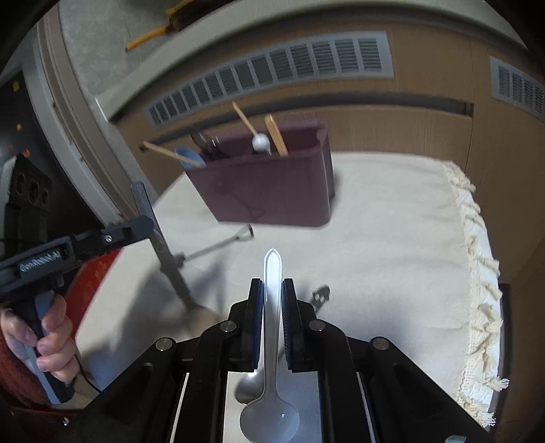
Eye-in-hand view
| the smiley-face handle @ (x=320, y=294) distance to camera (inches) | 8 |
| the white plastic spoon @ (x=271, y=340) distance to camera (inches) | 4 |
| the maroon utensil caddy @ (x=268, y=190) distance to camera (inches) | 9 |
